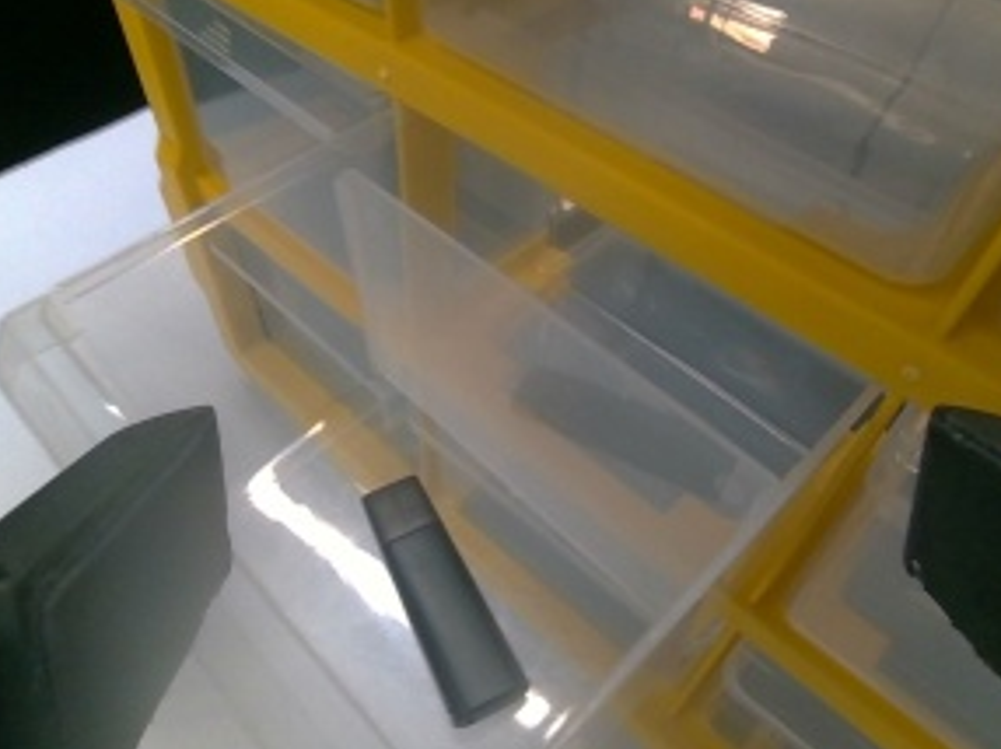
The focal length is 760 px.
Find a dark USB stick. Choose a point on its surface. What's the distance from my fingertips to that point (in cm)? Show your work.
Where the fingertips would meet: at (559, 432), depth ~ 11.2 cm
Dark USB stick: at (446, 603), depth ~ 17.8 cm
Ahead = object depth - fingertip depth = 17.8 - 11.2 = 6.6 cm
Right of the fingertips ~ -2.1 cm
Down from the fingertips ~ 4.4 cm
Straight-line distance = sqrt(ahead**2 + right**2 + down**2) = sqrt(6.6**2 + (-2.1)**2 + 4.4**2) = 8.2 cm
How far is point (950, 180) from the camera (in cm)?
10.8
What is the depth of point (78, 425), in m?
0.120
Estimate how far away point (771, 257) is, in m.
0.125
